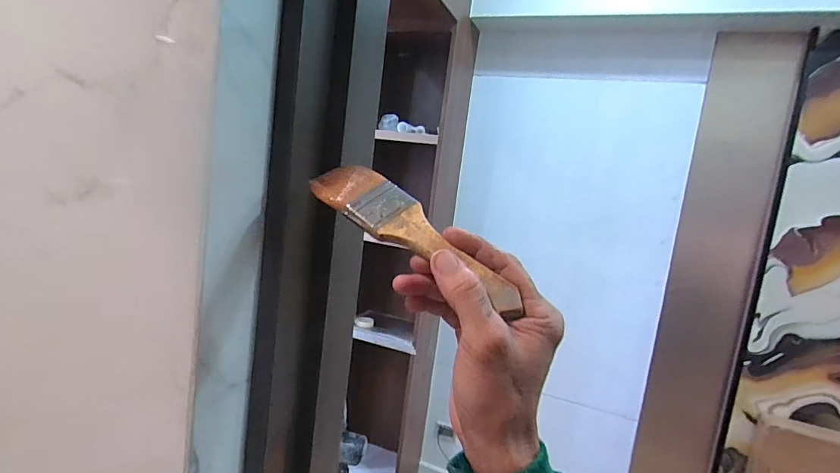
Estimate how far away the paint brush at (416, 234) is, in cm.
29.3
